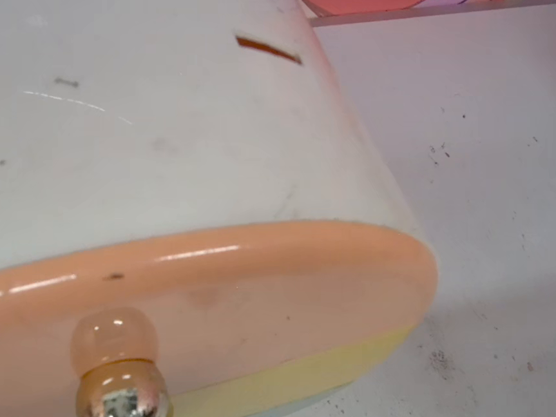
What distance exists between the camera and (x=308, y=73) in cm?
13.0

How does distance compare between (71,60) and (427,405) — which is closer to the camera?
(71,60)

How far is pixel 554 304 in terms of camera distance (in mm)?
387

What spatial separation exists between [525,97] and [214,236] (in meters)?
0.518

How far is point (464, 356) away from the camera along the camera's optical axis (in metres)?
0.349

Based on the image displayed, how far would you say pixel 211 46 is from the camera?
11.3 centimetres

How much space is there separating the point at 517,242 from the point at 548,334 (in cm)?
7.9

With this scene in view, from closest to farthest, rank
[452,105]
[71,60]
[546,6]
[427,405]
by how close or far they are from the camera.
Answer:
1. [71,60]
2. [427,405]
3. [452,105]
4. [546,6]

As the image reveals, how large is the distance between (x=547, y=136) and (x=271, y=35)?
0.449 metres

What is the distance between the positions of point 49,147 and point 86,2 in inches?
1.77

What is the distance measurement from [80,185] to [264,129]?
4.4 centimetres

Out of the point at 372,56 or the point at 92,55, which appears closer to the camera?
the point at 92,55

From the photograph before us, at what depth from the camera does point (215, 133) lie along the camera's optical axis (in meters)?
0.097

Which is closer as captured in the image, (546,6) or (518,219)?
(518,219)

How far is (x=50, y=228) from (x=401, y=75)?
48.0 cm

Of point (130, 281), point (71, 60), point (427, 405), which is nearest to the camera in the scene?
point (130, 281)

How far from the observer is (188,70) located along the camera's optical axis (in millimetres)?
105

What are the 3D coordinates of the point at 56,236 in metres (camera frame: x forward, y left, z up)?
(0.073, 0.040, -0.005)

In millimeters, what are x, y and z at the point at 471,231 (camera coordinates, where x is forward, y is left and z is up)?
(412, -168, -23)

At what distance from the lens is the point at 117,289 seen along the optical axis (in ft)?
0.244

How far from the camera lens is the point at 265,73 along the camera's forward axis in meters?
0.117

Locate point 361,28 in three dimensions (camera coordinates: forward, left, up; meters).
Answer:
(0.534, -0.089, 0.185)

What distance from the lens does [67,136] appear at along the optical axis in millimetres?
85
